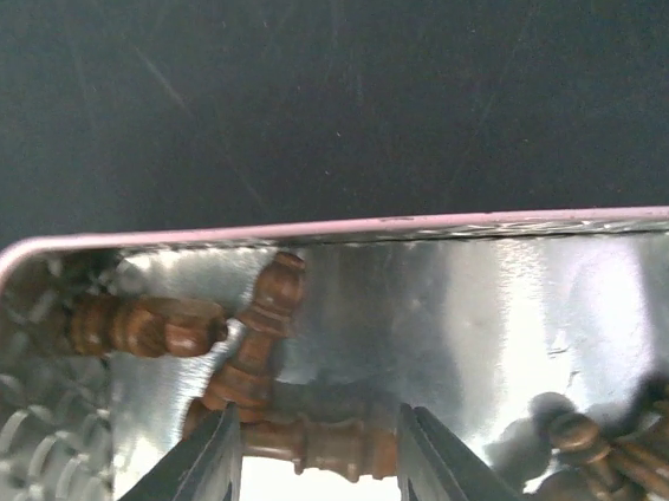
The breadth of the small dark brown wooden chessman near (150, 327) is about 15 millimeters.
From one end to the other, the small dark brown wooden chessman near (150, 327) is roughly 38 millimeters.
Relative to the camera, the small dark brown wooden chessman near (150, 327) sits at a depth of 113 millimeters.
